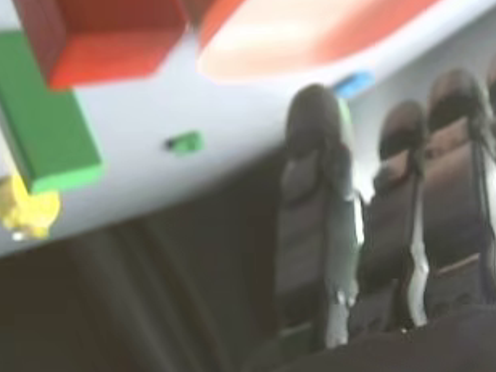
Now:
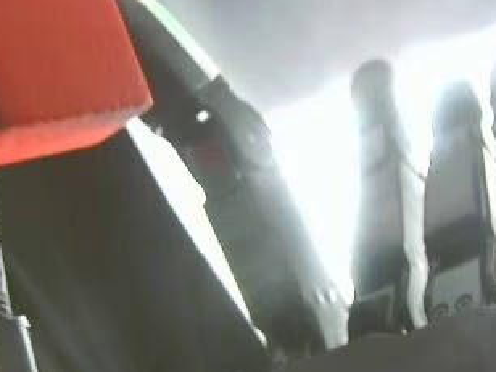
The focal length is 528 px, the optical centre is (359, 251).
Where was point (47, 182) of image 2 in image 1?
[233, 243]
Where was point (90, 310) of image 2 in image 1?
[251, 350]
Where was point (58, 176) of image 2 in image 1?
[242, 239]
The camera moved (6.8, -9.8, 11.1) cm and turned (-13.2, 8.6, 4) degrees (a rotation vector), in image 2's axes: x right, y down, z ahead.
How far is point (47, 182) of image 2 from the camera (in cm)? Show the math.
Match in image 1: (233, 243)
Lens distortion: small
Corrected for the turn = (233, 243) rotated by (13.2, -8.6, -4) degrees = (135, 128)
Parallax in x = 135 - 47 = 88 px
Pixels from centre = 135 - 359 = -224 px
Depth = (focal length * move right - pixels from centre * move ahead) / parallax = (528 * 6.8 - (-224) * 11.1) / 88 = (3590.4 - (-2486.4)) / 88 = 6076.8 / 88 = 69.1 cm
